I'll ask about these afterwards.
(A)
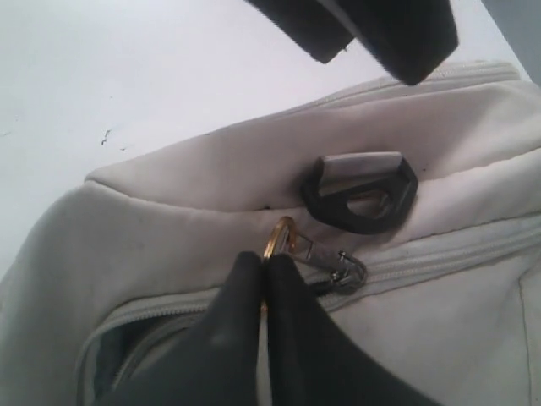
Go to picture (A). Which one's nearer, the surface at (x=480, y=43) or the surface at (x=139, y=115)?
surface at (x=139, y=115)
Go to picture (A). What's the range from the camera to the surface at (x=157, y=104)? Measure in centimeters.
35.3
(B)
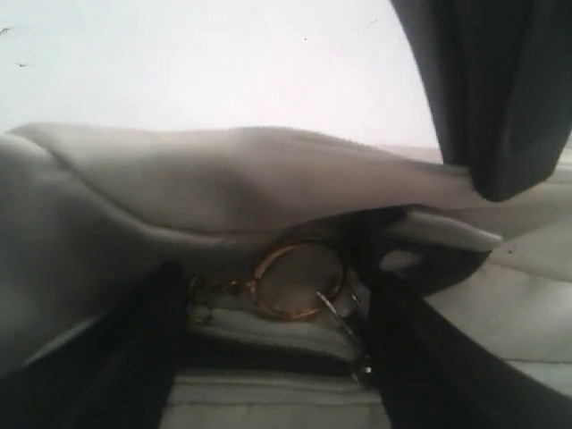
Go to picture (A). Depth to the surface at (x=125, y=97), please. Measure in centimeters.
35.1
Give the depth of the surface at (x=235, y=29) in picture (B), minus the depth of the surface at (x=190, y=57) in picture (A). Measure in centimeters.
-7.4
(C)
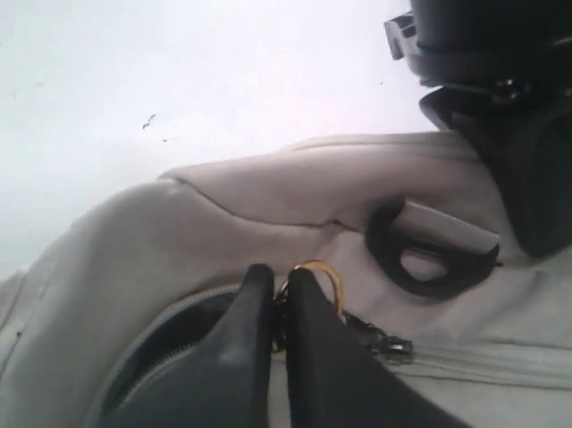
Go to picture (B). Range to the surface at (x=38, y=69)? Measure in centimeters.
22.4
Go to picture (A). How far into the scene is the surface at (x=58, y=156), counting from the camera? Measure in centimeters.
32.0
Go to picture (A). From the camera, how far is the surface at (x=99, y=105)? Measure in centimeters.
34.4
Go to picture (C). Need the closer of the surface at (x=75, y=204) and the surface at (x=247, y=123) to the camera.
surface at (x=75, y=204)
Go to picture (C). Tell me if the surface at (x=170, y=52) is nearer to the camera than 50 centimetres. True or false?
True.
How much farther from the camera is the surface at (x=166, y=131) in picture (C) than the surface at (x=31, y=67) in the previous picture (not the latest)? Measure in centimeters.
8.5
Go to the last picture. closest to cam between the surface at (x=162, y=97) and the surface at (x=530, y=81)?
surface at (x=530, y=81)
